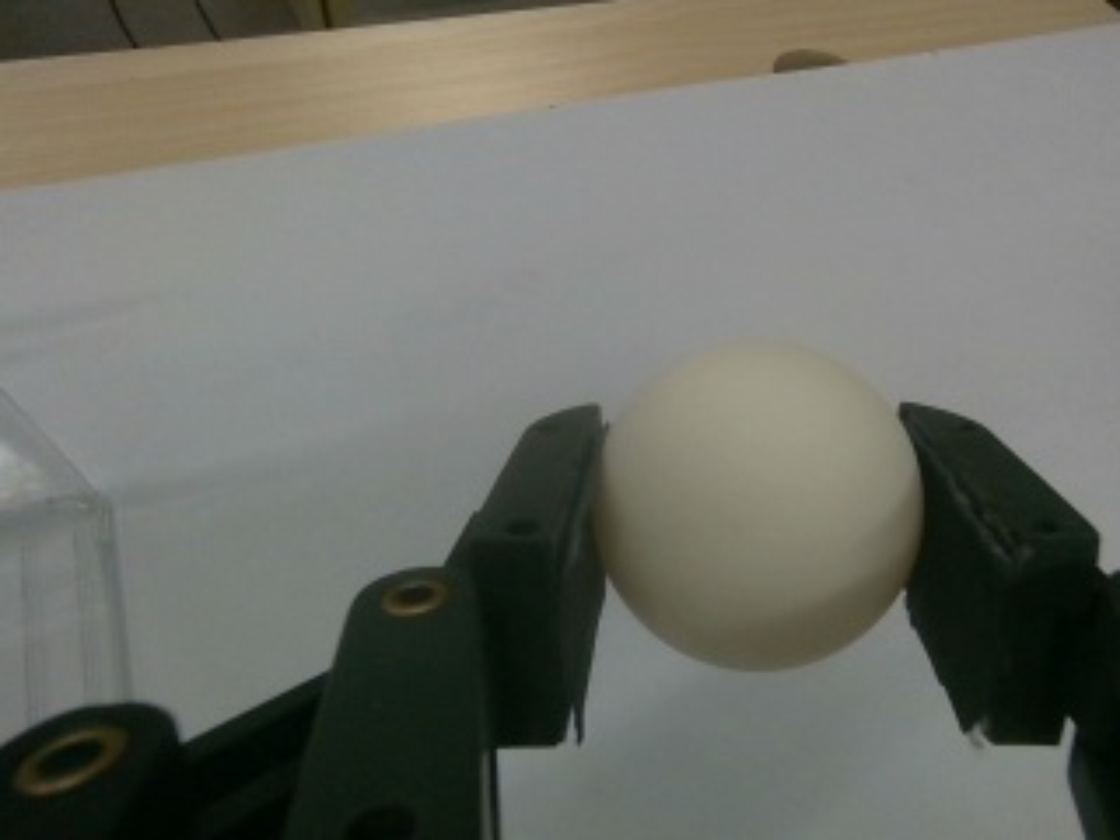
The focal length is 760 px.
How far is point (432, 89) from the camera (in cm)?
32.3
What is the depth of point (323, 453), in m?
0.20
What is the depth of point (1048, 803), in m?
0.18
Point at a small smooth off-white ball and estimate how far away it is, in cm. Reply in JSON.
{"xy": [761, 484], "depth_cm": 7.1}
